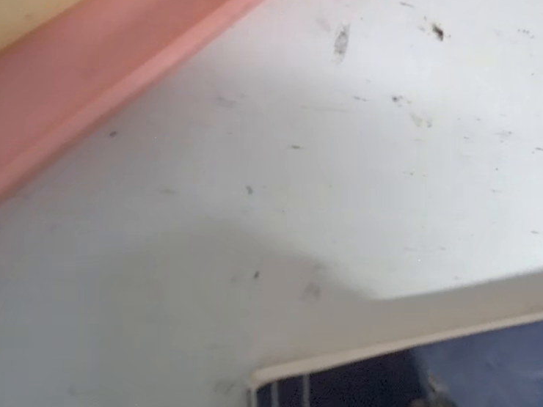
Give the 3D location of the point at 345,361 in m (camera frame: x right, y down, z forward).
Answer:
(0.015, 0.028, 0.097)

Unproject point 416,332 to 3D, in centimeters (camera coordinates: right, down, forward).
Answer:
(3.1, 2.6, 10.7)

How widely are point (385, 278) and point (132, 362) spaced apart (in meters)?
0.048

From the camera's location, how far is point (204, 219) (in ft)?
0.345

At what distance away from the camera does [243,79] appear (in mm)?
107

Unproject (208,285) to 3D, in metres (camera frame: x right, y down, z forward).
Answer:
(-0.010, 0.014, 0.105)

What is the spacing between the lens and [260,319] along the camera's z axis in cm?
10.5

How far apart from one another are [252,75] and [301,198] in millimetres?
26

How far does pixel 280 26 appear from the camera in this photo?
109 mm

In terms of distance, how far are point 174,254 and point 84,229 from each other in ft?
0.050

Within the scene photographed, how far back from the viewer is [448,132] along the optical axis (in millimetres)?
110

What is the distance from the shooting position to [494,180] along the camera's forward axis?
11.0 centimetres

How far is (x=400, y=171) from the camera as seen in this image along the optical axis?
4.28 inches

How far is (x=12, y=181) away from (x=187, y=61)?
0.114 ft

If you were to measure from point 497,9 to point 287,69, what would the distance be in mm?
57

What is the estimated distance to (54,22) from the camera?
103 mm

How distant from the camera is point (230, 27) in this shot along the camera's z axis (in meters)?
0.108

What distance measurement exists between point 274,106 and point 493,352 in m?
0.065
